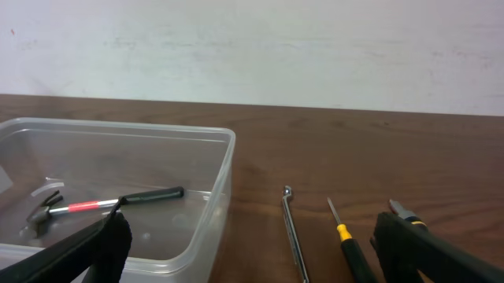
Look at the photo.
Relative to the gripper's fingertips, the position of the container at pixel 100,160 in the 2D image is higher.
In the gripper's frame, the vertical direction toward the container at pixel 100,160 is down.
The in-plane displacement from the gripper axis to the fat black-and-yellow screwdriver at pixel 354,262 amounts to 10.4 cm to the right and 14.4 cm down.
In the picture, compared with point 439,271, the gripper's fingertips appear higher.
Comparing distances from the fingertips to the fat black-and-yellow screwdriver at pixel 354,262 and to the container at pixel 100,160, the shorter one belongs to the fat black-and-yellow screwdriver.
